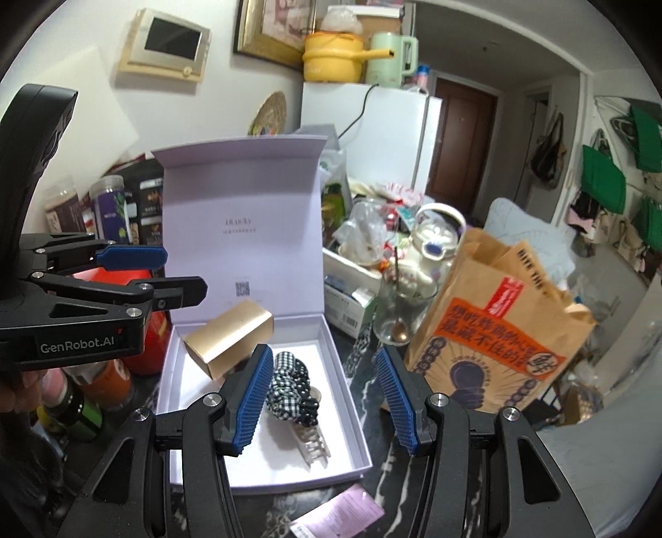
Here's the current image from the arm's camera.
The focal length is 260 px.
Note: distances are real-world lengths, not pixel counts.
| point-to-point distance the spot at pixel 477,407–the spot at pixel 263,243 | 0.331 m |
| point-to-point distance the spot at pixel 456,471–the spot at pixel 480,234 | 0.224 m |
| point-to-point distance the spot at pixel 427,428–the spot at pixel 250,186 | 0.330 m |
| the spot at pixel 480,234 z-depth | 0.212 m |
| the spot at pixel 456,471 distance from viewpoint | 0.046 m |
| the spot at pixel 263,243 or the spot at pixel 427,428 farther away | The spot at pixel 263,243 |
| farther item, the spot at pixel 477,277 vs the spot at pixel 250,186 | The spot at pixel 250,186 |
